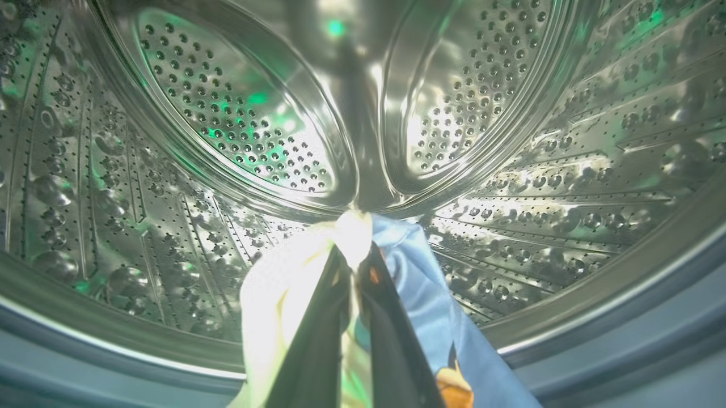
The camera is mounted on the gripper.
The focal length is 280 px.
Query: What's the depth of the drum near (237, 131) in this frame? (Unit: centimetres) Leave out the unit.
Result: 35.7
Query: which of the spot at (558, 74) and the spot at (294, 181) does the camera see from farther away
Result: spot at (294, 181)
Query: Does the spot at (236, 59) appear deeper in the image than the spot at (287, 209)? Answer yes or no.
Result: no
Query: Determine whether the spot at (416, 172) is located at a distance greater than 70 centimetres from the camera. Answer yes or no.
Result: no
